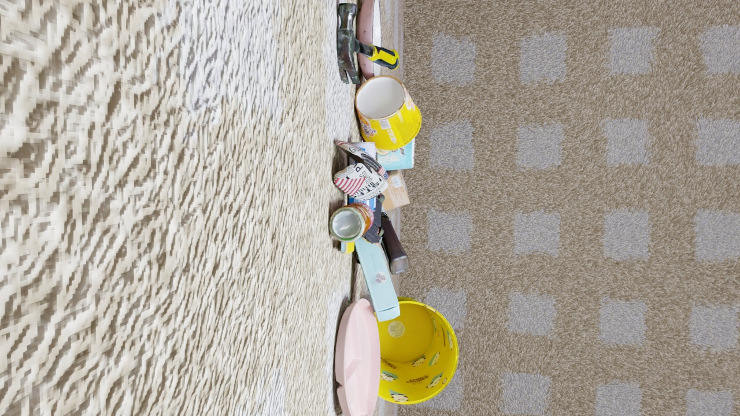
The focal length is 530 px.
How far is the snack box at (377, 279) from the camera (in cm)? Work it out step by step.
Edge pixels: (362, 237), (387, 320)
Real size: about 18.0 cm
Apparent size = sqrt((387 - 362)^2 + (320 - 237)^2) = 87 px
Distance from the camera = focal length * real size / apparent size = 530 * 18.0 / 87 = 109.7 cm
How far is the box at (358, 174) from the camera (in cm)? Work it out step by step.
Edge pixels: (333, 141), (387, 183)
Real size: about 11.8 cm
Apparent size = sqrt((387 - 333)^2 + (183 - 141)^2) = 68 px
Distance from the camera = focal length * real size / apparent size = 530 * 11.8 / 68 = 92.0 cm
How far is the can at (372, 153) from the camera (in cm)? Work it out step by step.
Edge pixels: (363, 141), (361, 201)
Real size: about 11.5 cm
Apparent size = sqrt((363 - 361)^2 + (201 - 141)^2) = 60 px
Distance from the camera = focal length * real size / apparent size = 530 * 11.5 / 60 = 101.6 cm
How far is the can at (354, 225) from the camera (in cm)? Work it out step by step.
Edge pixels: (329, 222), (373, 222)
Real size: about 7.4 cm
Apparent size = 373 - 329 = 44 px
Distance from the camera = focal length * real size / apparent size = 530 * 7.4 / 44 = 89.1 cm
